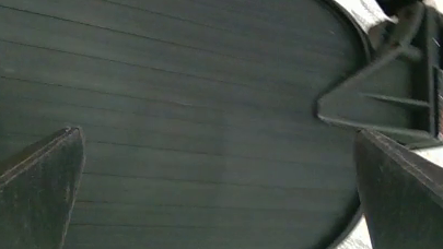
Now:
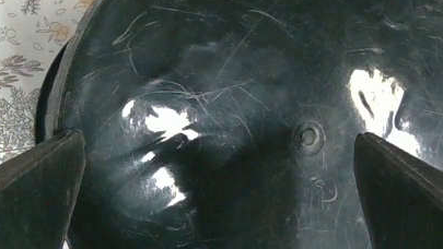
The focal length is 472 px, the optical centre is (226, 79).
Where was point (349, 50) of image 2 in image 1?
moved
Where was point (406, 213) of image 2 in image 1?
on the gripper
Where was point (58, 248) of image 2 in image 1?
on the gripper
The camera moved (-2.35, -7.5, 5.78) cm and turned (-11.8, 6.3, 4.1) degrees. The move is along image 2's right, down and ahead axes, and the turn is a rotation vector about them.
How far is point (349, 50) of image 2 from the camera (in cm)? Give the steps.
Match in image 1: it moved, so can't triangulate
Estimated depth ≈ 18.3 cm
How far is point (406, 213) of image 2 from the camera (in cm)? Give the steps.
Match in image 1: it moves with the camera, so can't triangulate
Estimated depth ≈ 10.7 cm
